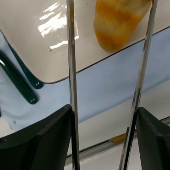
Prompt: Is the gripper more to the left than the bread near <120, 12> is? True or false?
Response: true

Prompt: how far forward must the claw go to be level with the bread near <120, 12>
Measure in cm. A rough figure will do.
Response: To be level with the bread near <120, 12>, the gripper must still advance 10 centimetres.

